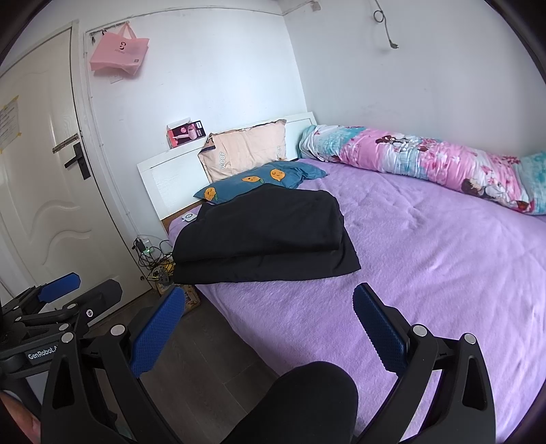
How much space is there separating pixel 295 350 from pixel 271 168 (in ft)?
3.340

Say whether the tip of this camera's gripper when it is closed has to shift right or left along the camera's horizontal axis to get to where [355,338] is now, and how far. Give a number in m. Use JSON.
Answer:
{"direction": "right", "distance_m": 0.187}

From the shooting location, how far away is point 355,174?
114.8 cm

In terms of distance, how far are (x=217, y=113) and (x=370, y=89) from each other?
1.122 m

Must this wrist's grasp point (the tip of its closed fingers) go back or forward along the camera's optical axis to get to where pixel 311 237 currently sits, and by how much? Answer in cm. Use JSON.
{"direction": "forward", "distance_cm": 42.7}

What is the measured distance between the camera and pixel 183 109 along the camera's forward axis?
3.550 ft

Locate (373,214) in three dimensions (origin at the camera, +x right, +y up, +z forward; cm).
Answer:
(42.0, 6.5, 77.1)

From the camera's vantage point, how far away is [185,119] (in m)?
1.074

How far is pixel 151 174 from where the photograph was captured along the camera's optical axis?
1.030 metres

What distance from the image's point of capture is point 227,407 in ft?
2.000

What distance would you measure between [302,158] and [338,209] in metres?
1.054

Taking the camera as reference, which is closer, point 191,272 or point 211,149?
point 191,272

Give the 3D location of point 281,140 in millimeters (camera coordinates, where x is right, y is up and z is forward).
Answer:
(94, 620, 1369)

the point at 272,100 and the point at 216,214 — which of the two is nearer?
the point at 216,214

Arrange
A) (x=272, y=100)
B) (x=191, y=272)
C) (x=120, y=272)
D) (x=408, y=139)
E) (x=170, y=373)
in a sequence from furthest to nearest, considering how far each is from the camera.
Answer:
(x=272, y=100) → (x=120, y=272) → (x=408, y=139) → (x=170, y=373) → (x=191, y=272)

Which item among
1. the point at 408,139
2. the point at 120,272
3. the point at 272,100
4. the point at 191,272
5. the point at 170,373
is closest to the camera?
the point at 191,272

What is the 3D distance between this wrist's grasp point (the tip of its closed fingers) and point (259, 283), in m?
0.482

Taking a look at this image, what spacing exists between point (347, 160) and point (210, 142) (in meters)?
0.856

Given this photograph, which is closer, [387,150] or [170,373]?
[170,373]

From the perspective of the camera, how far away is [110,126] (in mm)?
855

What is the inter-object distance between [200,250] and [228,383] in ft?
1.927

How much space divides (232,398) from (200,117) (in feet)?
4.952

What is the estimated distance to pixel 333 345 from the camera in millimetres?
390

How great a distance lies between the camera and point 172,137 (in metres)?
1.052

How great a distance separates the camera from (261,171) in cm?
119.0

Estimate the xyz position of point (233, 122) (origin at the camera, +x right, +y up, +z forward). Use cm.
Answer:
(-23.2, 74.8, 131.2)

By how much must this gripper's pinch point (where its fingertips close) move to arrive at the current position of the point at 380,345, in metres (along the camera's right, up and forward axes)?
(0.050, -0.015, -0.054)
